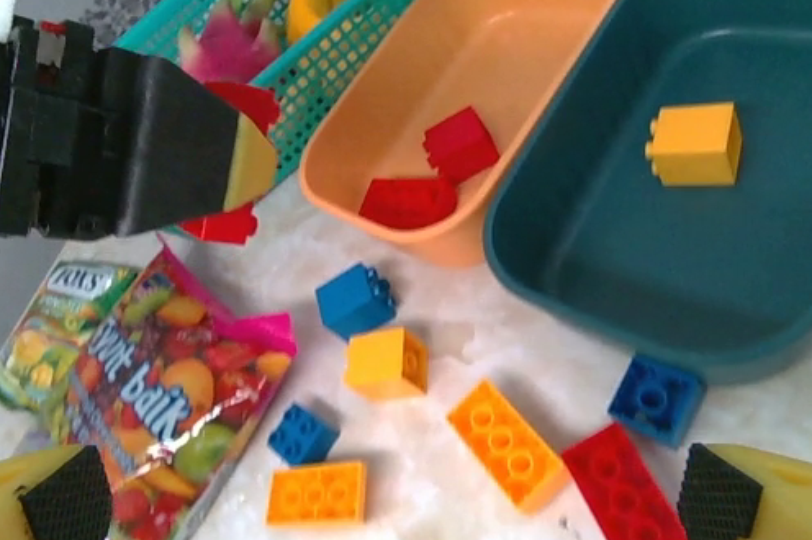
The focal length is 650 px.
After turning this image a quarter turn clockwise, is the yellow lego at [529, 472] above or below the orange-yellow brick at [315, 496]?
below
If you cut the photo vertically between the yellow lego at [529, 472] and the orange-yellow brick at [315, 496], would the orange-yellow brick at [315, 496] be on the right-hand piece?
no
